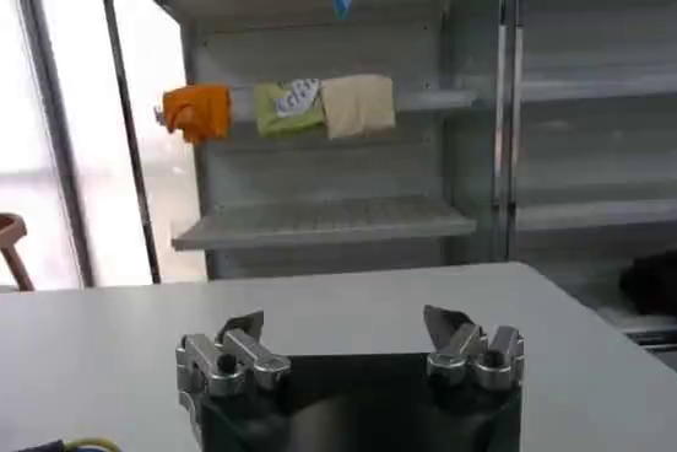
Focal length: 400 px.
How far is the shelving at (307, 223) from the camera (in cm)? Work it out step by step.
Actual size ≈ 86.0 cm
Opposite edges: (189, 230), (460, 215)
Size in pixels = √((460 - 189)² + (230 - 215)²) = 271 px
Distance from the camera = focal length · actual size / size in pixels = 400 · 86.0 / 271 = 126.9 cm
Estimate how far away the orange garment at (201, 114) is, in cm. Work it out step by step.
Actual size ≈ 18.1 cm
Opposite edges: (164, 114), (229, 114)
Size in pixels = 229 - 164 = 65 px
Distance from the camera = focal length · actual size / size in pixels = 400 · 18.1 / 65 = 111.4 cm
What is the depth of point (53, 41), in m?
1.65
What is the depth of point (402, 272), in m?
0.64
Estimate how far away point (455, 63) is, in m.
1.31
